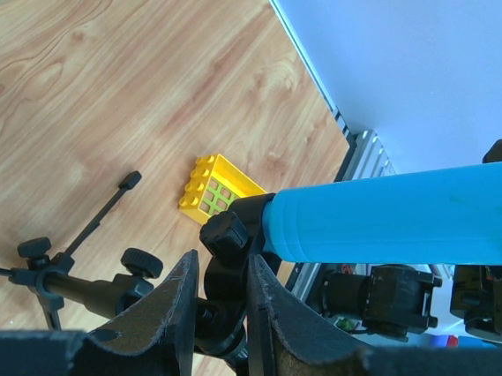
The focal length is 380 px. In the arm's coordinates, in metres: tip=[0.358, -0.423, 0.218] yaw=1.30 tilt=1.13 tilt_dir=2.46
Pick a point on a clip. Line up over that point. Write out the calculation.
Clip: at (230, 265)
Where the gripper would land: (221, 260)
Gap right in the image ≈ 0.001 m
Gap up in the image ≈ -0.003 m
Image right, in the arm's axes = (cos(yaw), sin(yaw)) = (cos(1.30), sin(1.30)) = (0.267, 0.964)
Image up, in the arm's axes = (-sin(yaw), cos(yaw)) = (-0.964, 0.267)
Move = gap right × image right + gap up × image up = 0.001 × (0.267, 0.964) + (-0.003) × (-0.964, 0.267) = (0.003, 0.000) m
Goal = tip + move = (0.358, -0.423) + (0.003, 0.000) = (0.361, -0.423) m
Distance to move = √(0.003² + 0.000²) = 0.003 m
Lined up before moving (within 0.02 m)? 0.003 < 0.02, so yes
